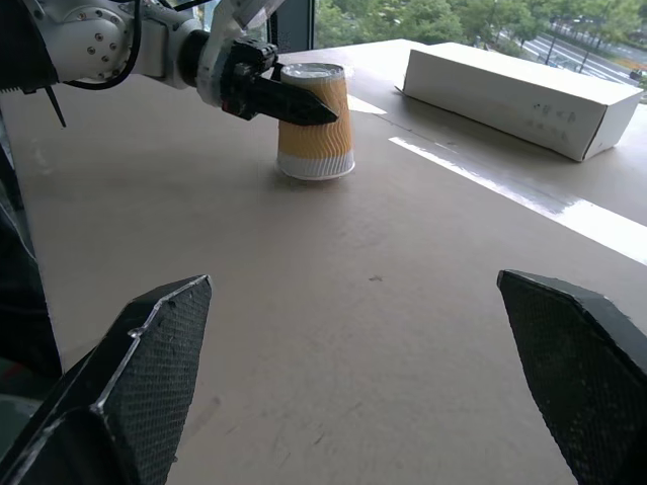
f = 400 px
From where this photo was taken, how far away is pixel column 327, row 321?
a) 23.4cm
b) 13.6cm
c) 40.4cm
a
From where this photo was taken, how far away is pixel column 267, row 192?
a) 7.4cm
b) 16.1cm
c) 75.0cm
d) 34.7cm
d
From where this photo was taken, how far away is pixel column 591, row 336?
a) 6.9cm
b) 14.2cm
a
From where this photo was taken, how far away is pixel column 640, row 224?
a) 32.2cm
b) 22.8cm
a
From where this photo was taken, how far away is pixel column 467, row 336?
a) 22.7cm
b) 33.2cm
a
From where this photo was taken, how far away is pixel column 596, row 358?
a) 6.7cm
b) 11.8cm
a
